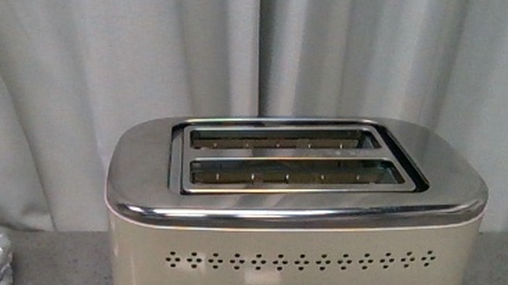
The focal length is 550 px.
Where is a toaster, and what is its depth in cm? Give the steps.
Position in the image: (291, 269)
Edge pixels: (112, 260), (468, 260)
Apparent size = 468 - 112 = 356 px
True size: about 23.2 cm
Distance = focal length * true size / apparent size = 550 * 23.2 / 356 = 35.8 cm
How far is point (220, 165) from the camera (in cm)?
39.1
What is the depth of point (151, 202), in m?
0.338
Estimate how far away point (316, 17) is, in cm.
53.6
